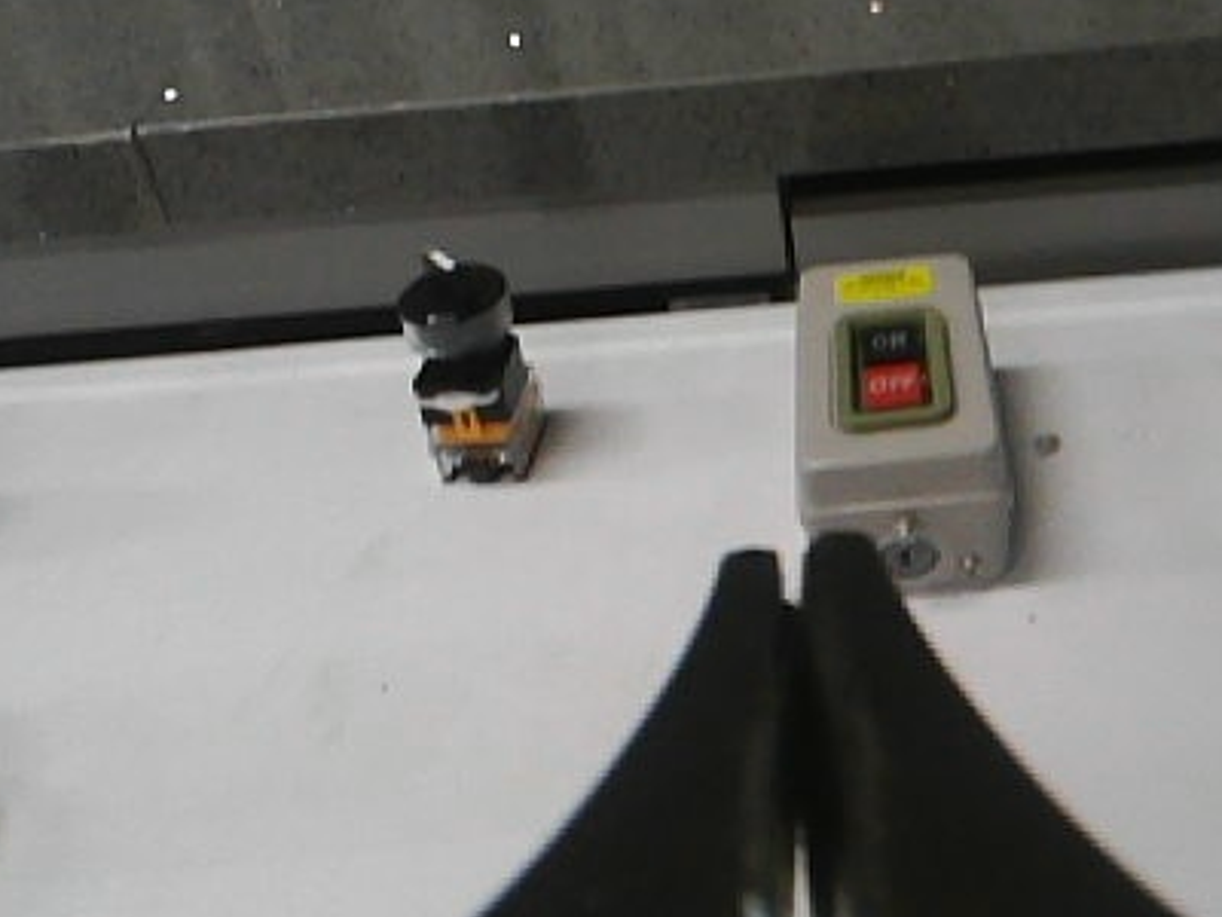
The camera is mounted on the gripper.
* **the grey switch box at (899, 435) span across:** 5.5 centimeters.
